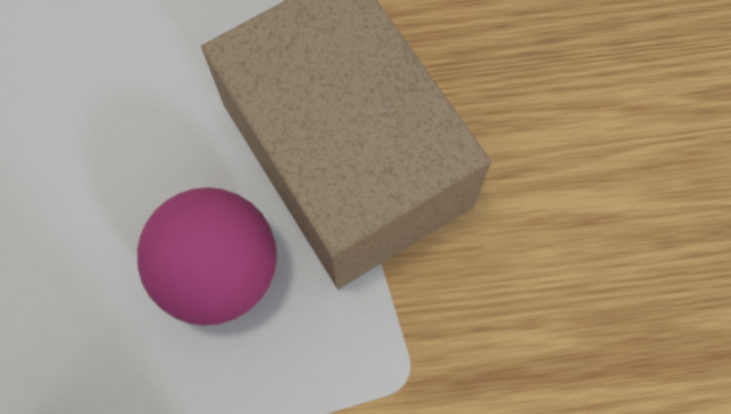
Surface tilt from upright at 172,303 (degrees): 28
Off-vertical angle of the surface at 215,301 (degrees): 34
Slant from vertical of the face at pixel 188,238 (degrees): 82
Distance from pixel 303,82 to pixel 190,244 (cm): 5.5
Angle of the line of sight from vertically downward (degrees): 18
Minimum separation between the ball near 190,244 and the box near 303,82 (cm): 0.9
